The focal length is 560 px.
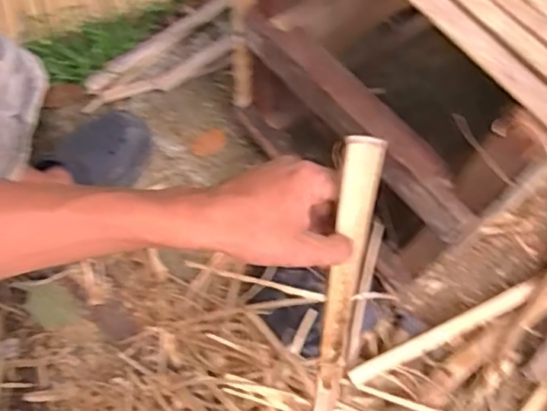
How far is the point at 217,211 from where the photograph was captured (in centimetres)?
37.7

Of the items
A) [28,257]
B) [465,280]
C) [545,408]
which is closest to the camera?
[28,257]

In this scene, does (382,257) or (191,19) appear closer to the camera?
(382,257)

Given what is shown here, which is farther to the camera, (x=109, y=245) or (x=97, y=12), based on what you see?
(x=97, y=12)

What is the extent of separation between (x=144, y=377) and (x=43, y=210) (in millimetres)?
449

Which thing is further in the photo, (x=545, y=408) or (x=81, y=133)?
(x=81, y=133)

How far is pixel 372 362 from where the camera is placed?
74.4cm

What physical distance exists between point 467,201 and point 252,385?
1.171 ft

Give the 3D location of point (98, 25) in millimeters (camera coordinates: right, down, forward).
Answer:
(-304, -312, 979)

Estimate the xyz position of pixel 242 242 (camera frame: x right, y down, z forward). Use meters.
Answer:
(-0.021, 0.025, 0.380)

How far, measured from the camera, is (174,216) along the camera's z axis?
1.229ft

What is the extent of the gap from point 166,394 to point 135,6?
662 millimetres

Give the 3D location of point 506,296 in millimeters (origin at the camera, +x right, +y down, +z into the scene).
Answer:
(342, 133, 819)

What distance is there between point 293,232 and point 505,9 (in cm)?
25.8

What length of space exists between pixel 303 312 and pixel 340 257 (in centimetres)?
35.5

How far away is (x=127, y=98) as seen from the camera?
93.3 centimetres

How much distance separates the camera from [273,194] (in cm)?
38.4

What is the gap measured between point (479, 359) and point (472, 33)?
1.646 feet

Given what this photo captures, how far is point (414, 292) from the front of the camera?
2.712ft

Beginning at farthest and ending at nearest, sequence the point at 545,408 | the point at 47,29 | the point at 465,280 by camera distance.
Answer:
the point at 47,29 → the point at 465,280 → the point at 545,408

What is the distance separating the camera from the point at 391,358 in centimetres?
74.7

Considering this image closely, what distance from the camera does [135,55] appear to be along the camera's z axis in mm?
964

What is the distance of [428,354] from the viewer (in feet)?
2.581
